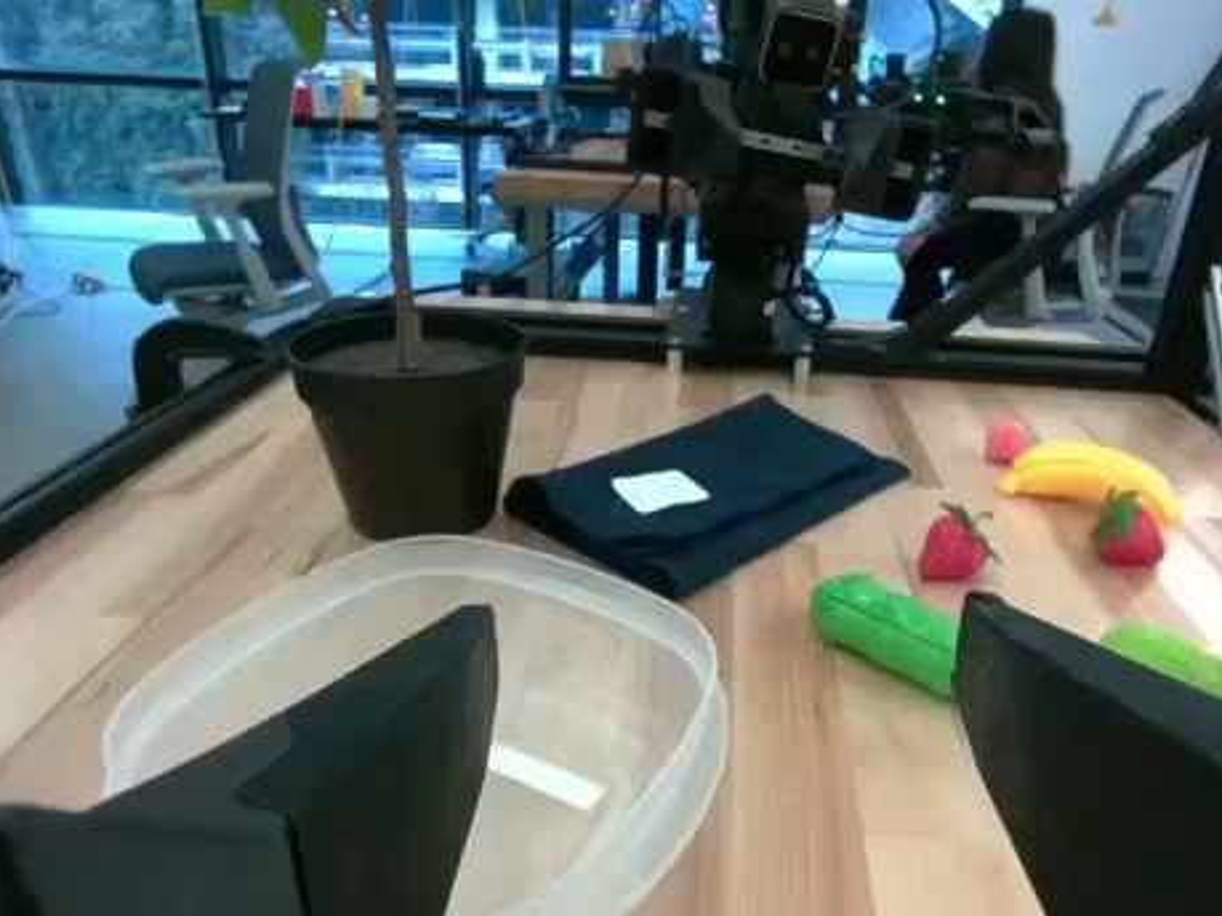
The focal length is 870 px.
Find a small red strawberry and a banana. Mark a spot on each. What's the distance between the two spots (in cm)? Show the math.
Small red strawberry: pixel (954, 549), depth ≈ 43.2 cm
Banana: pixel (1071, 469), depth ≈ 51.4 cm
Offset in the image plane ≈ 10.9 cm
Depth offset = 51.4 - 43.2 = 8.2 cm
Straight-line distance = √(offset in the image plane² + depth offset²) = √(10.9² + 8.2²) = 13.6 cm
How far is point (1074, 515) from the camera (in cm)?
51.4
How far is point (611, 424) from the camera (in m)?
0.615
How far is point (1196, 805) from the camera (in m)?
0.065
